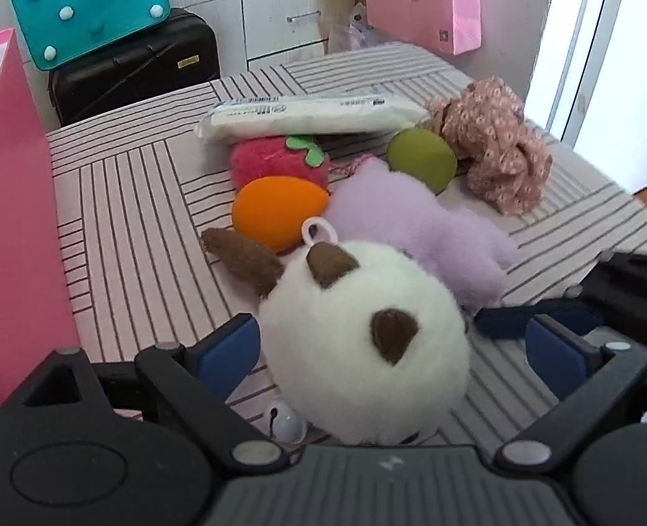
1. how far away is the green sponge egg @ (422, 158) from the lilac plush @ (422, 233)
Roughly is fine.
3 inches
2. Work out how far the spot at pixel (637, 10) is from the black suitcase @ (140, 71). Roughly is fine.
38 inches
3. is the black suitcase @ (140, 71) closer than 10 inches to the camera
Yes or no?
no
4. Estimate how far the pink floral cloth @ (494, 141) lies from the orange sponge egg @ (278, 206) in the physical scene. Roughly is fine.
5 inches
